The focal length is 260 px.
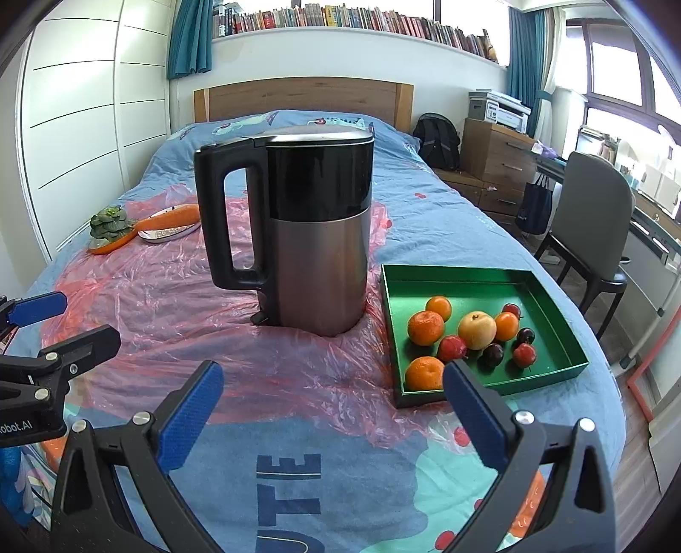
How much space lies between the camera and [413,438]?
21.1 cm

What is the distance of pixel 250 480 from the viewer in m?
0.182

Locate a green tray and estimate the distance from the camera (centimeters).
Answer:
(545,300), 34.4 centimeters

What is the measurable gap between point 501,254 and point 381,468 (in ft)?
1.692

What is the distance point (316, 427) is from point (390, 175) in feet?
3.236

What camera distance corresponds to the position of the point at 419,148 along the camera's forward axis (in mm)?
1507

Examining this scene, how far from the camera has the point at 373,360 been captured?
0.951ft

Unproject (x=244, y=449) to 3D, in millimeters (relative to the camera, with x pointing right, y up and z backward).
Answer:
(-84, -156, -205)

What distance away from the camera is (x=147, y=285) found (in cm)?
38.7

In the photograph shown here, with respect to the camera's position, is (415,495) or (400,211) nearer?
(415,495)

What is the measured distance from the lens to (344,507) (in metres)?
0.168

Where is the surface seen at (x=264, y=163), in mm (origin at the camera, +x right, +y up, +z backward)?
(-60, 108, -209)

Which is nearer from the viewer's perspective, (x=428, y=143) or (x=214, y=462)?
(x=214, y=462)

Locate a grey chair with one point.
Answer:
(596, 221)

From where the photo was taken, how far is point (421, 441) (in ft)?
0.686

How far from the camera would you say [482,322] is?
0.286 metres

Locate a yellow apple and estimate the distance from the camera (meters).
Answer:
(477, 330), 0.285 meters

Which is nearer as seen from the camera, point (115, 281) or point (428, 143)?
point (115, 281)

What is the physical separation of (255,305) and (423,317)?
0.232 metres

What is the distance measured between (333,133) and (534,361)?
382 millimetres
